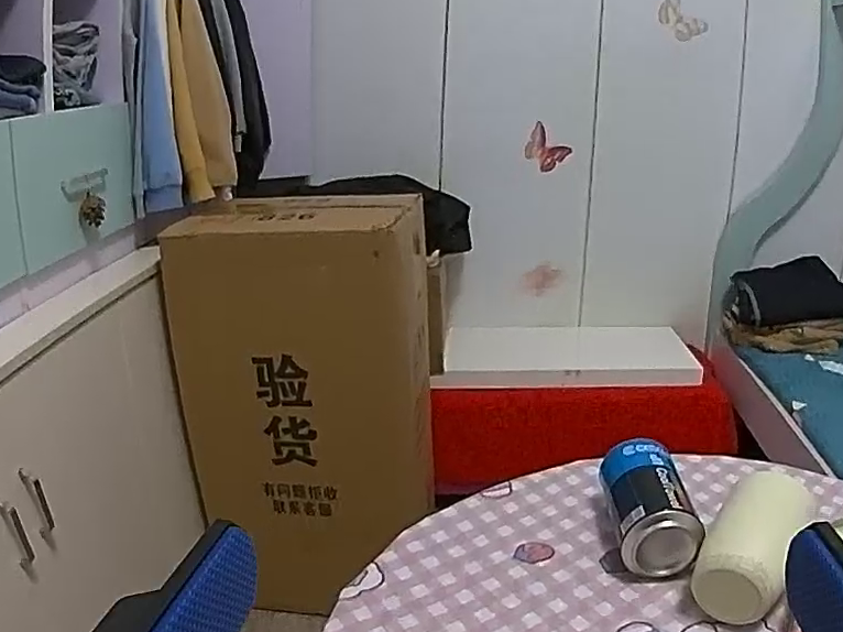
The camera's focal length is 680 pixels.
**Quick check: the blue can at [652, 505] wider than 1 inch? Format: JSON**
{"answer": true}

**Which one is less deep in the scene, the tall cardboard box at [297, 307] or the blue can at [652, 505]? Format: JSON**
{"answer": "blue can"}

